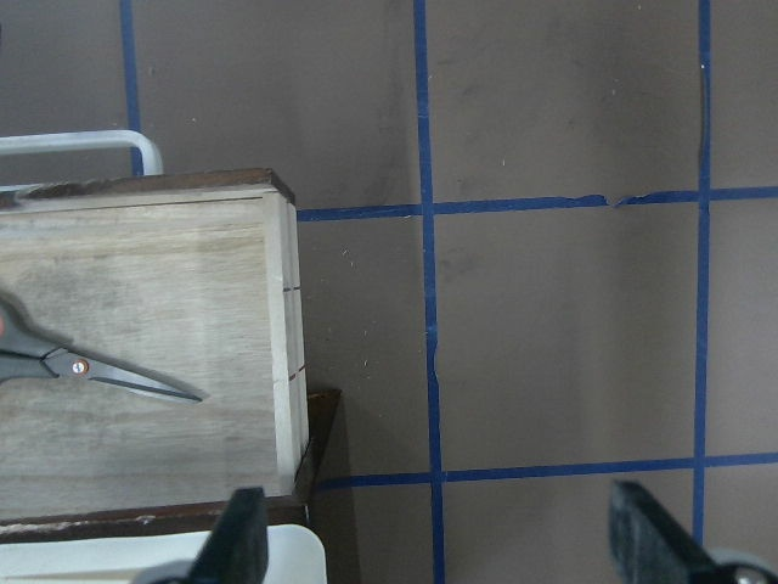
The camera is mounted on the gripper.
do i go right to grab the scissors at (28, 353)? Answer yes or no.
No
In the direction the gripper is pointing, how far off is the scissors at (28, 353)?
20.0 centimeters
